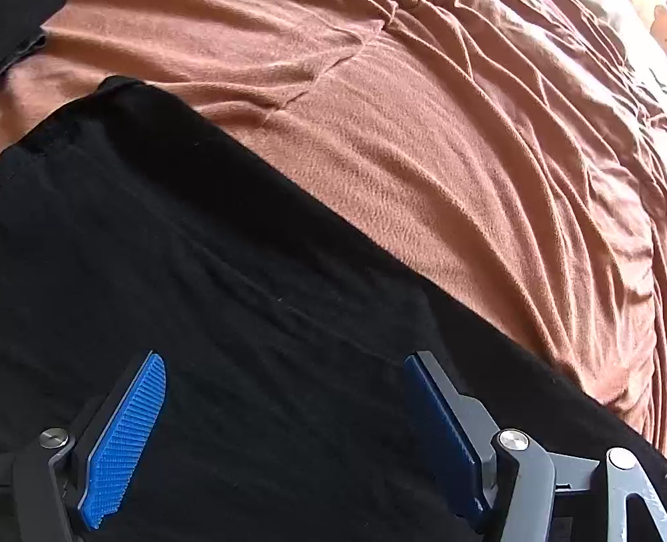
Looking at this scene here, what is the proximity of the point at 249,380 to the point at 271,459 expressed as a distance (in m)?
0.04

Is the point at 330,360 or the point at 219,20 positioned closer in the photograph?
the point at 330,360

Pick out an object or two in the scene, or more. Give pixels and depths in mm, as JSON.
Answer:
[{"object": "black pants", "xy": [157, 292], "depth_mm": 154}]

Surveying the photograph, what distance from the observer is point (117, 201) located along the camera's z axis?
15.4 centimetres

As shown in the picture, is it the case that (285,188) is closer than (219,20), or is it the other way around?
(285,188)

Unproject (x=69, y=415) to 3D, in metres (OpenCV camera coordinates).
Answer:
(-0.096, 0.056, 0.122)

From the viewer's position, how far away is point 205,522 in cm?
13.2

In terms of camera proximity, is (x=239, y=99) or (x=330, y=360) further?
(x=239, y=99)

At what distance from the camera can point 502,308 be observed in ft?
0.78

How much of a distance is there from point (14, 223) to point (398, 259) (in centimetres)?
18.4

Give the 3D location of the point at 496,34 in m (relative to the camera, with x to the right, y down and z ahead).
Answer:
(0.184, -0.246, 0.361)

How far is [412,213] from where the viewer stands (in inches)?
9.52

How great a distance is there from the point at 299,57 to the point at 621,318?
1.130 ft

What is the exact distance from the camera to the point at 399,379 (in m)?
0.19

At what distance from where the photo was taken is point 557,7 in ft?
1.74

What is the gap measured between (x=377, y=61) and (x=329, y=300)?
212mm

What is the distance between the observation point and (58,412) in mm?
121

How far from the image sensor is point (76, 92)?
0.18 meters
